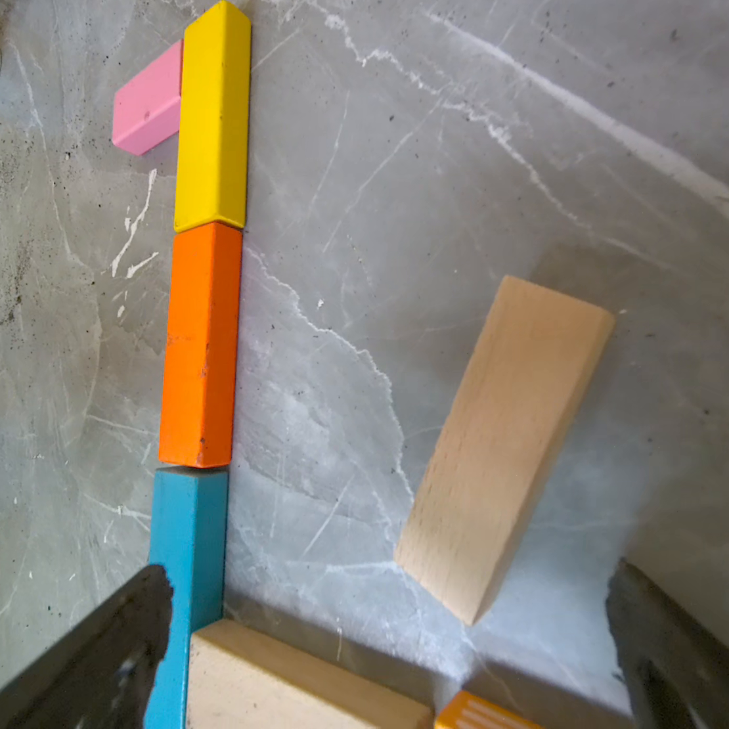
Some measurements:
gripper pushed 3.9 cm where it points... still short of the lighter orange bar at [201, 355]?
Yes.
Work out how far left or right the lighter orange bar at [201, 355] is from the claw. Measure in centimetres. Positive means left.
7.0
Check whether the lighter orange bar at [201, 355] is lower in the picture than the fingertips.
No.
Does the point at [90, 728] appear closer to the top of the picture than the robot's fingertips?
No.
